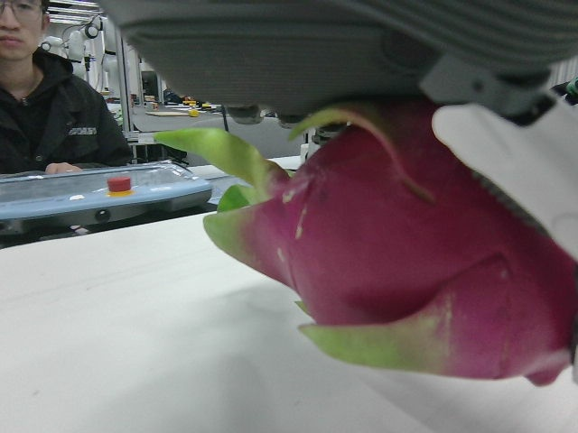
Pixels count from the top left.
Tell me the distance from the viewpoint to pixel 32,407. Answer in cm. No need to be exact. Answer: 20 centimetres
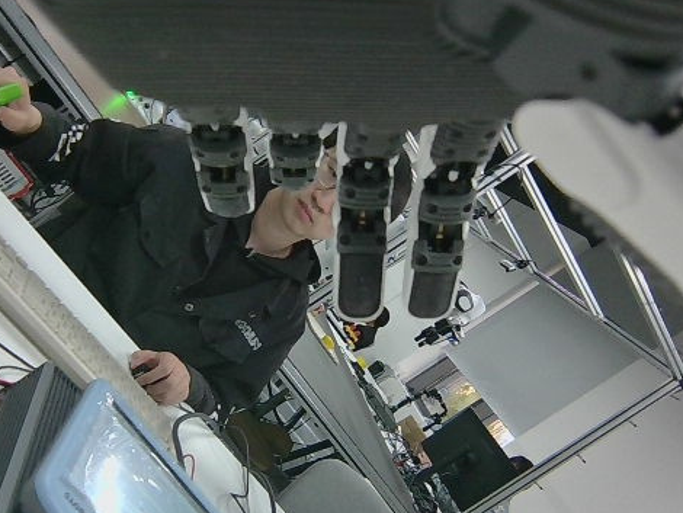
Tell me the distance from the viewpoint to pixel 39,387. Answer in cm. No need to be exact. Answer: 58 centimetres
